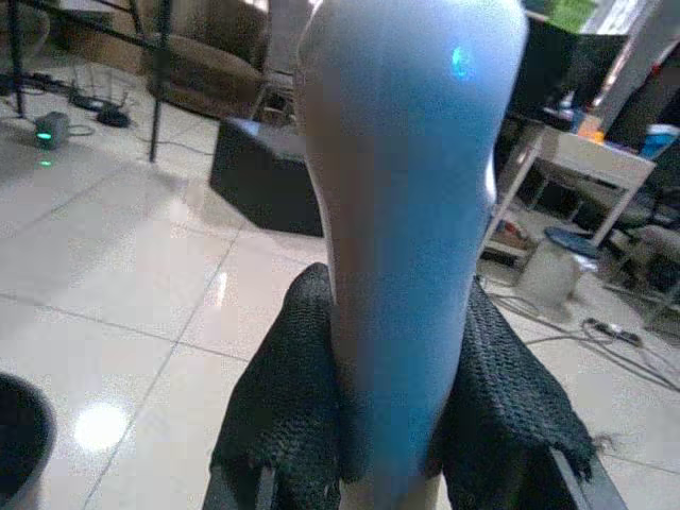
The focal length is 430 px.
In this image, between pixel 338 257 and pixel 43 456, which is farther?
pixel 43 456

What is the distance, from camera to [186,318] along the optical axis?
105.6 centimetres

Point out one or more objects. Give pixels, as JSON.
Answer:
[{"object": "broom handle", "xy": [408, 214]}]

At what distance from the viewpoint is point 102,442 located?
0.751 m

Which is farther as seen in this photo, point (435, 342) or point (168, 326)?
point (168, 326)

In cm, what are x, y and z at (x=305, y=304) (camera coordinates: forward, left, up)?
(6.9, 0.6, -0.8)

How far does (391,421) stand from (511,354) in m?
0.020

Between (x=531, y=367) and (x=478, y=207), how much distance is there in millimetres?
25

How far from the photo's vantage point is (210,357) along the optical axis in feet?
3.203

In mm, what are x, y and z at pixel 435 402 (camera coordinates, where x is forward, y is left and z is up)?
(61, -13, -20)

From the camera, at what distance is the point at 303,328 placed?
0.066 metres

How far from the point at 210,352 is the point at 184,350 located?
5.8 centimetres

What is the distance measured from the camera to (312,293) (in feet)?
0.233

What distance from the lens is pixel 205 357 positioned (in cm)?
97.2

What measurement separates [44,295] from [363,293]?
1143mm

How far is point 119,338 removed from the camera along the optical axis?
944 mm

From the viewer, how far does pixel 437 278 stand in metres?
0.055

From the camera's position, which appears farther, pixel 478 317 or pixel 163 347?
pixel 163 347
